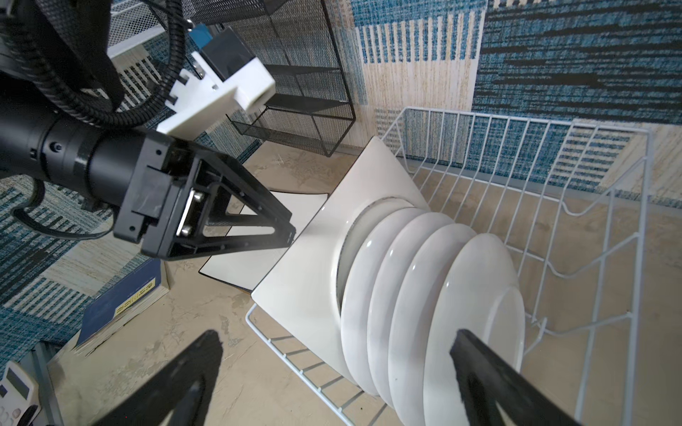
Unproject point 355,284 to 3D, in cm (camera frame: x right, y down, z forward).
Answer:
(1.6, 6.4, 22.1)

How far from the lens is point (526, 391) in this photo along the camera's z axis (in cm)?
6.3

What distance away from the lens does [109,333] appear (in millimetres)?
481

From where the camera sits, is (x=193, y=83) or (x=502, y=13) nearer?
(x=193, y=83)

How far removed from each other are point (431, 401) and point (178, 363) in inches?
7.01

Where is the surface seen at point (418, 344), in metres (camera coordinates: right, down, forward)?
(0.064, 0.099, 0.188)

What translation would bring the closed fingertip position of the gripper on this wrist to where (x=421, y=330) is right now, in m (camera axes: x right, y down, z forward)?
(0.067, 0.038, 0.095)

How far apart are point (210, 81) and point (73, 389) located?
61.5 centimetres

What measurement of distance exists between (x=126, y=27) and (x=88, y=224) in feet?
1.347

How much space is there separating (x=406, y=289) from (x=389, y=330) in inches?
1.37

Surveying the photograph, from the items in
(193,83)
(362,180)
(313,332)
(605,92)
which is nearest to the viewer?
(193,83)

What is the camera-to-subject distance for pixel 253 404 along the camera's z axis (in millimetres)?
343

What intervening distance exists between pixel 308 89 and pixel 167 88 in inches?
18.70

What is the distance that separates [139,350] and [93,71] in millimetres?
494

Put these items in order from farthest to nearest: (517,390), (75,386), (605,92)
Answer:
(75,386) > (605,92) > (517,390)

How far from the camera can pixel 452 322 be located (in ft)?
0.595

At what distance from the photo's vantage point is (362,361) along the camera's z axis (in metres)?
0.220

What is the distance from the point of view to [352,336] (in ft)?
0.716

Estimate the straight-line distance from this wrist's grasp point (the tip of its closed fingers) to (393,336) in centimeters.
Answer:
12.0

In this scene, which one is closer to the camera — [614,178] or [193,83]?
[193,83]

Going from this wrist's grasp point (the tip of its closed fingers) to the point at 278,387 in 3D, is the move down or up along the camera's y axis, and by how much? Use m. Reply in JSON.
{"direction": "down", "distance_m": 0.190}

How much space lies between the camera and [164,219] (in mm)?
138

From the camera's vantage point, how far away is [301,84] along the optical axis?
60.3 centimetres

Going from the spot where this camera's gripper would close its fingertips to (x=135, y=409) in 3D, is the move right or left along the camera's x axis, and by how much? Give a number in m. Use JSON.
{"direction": "left", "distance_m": 0.050}

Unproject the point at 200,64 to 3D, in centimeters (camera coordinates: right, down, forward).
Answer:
(-9.3, -9.4, 16.4)

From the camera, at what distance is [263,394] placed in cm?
34.8

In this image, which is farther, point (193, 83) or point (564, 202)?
point (564, 202)
